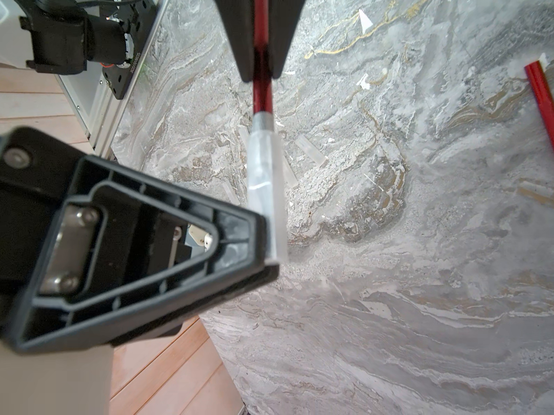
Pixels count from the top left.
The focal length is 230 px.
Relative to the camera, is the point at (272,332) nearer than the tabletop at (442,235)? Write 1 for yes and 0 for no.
0
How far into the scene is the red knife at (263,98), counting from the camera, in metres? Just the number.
0.078
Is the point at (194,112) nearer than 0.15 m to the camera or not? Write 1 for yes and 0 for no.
0
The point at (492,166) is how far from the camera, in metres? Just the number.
0.205
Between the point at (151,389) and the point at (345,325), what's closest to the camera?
point at (345,325)
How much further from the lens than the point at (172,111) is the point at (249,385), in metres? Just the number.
0.128
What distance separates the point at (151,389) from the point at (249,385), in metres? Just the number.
0.206
